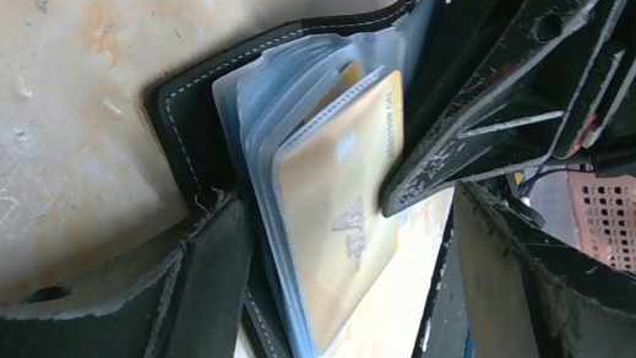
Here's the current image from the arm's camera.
Is the card holder at (181, 108) positioned to the left or right of the gripper in this frame?
A: left
B: right
A: left

Is the gold credit card at (333, 161) less than 2.1 centimetres from where the fingers end?
A: Yes
B: No
A: Yes

